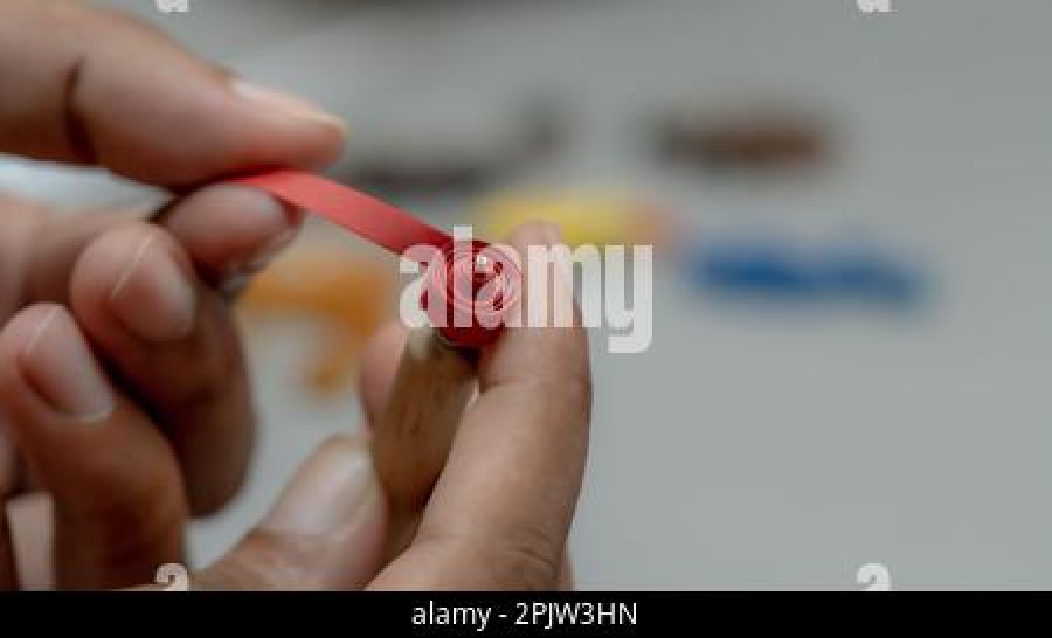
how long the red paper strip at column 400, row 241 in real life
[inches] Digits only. 1.7
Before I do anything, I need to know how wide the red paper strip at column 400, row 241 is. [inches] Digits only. 0.2
